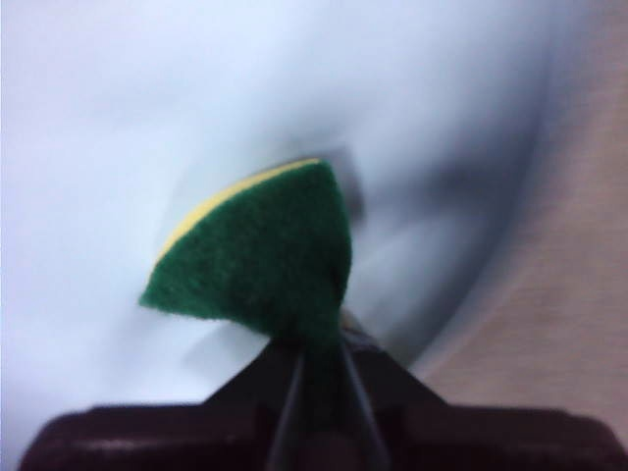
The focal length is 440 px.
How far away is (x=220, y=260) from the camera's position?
0.469 ft

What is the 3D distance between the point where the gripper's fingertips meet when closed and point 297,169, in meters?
0.053

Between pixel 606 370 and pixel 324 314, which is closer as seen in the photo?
pixel 324 314

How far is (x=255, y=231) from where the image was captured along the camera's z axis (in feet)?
0.471

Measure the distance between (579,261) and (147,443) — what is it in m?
0.234

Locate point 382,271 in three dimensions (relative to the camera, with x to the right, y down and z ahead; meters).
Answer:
(0.027, 0.016, 0.194)

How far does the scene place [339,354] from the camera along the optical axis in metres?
0.104

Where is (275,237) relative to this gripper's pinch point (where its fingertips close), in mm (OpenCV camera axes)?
(-15, -25, 9)

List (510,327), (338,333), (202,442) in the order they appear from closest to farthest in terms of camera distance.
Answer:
(202,442) < (338,333) < (510,327)

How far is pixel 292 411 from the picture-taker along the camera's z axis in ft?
0.267

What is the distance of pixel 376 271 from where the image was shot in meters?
0.194

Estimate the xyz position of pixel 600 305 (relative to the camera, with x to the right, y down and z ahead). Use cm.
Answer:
(14.5, 3.7, 23.2)

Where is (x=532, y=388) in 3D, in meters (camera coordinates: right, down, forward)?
(0.106, 0.078, 0.224)

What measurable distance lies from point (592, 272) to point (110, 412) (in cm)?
24.1

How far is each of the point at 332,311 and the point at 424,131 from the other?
0.321 feet

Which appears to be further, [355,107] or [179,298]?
[355,107]

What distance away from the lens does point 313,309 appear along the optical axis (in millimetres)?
129

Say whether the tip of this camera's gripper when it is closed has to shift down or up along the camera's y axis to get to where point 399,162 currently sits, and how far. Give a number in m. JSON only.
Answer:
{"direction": "up", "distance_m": 0.056}

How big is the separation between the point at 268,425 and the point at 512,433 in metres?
0.032

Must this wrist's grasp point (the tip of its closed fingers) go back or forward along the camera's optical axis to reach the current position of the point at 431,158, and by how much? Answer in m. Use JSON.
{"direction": "forward", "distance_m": 0.054}

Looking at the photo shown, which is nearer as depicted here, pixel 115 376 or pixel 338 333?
pixel 338 333

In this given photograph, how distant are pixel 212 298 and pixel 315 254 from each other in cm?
3.7

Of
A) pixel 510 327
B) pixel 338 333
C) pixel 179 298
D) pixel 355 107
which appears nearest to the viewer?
pixel 338 333

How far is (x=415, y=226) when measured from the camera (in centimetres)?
19.0

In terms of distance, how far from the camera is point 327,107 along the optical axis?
183 mm

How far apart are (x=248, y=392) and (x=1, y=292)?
0.144 metres

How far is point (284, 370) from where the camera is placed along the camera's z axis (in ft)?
0.303
